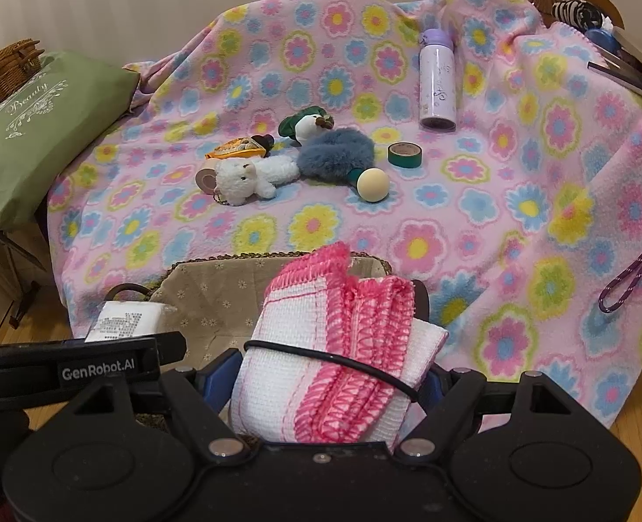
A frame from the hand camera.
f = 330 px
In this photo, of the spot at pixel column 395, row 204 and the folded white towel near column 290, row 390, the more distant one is the spot at pixel column 395, row 204.
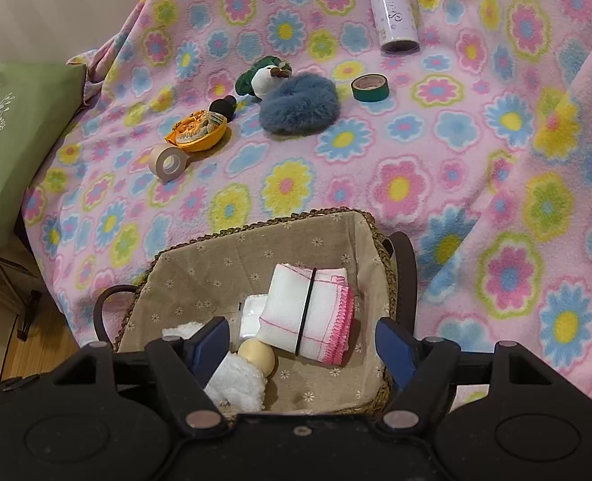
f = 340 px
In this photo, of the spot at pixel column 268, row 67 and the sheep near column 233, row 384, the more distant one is the spot at pixel column 268, row 67.
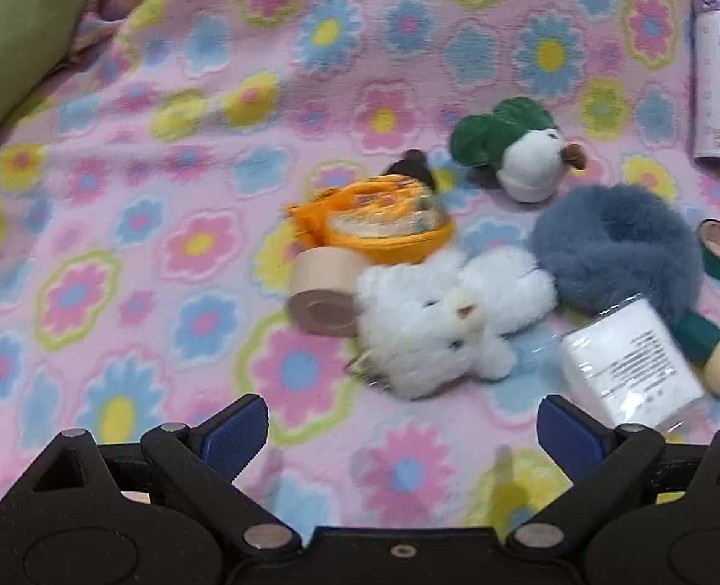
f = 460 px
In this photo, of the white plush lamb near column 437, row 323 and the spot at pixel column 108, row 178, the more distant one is the spot at pixel column 108, row 178.
